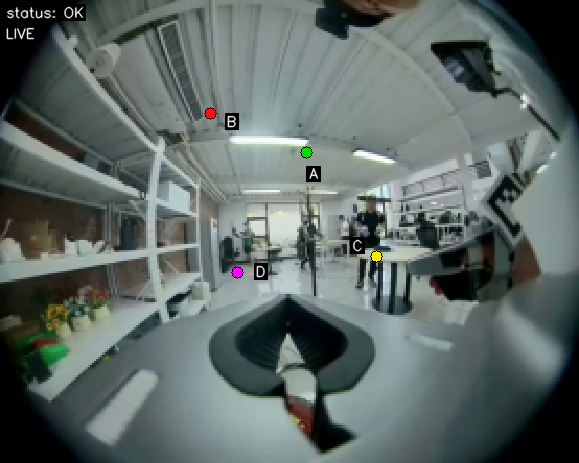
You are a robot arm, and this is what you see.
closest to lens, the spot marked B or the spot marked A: spot marked B
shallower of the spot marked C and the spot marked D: spot marked C
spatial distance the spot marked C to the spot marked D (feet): 12.1
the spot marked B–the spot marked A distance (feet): 6.6
